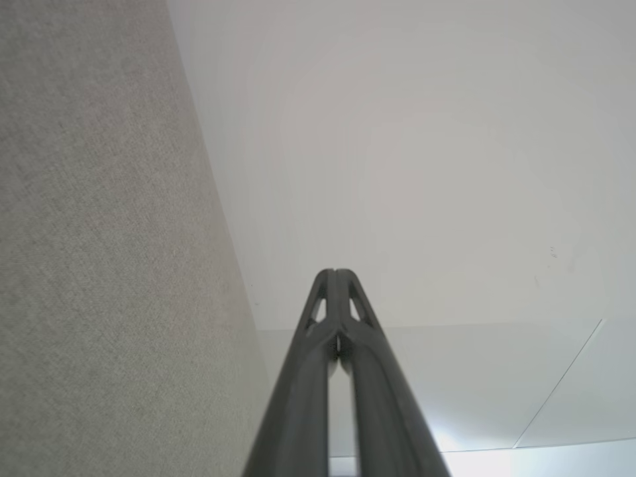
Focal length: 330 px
[request] Give me the depth of point x=69, y=174.
[reply] 157 mm
[request] Estimate the distance from the camera to point x=19, y=162.
[reply] 134 mm
[request] Estimate, in the real 3D scene, the distance from point x=2, y=160 to point x=116, y=218.
[reply] 65 mm
[request] Straight-line distance, point x=40, y=398 to point x=19, y=162?
[reply] 103 mm
[request] Given point x=2, y=160 and point x=116, y=218, return the one closer to the camera.
[reply] point x=2, y=160
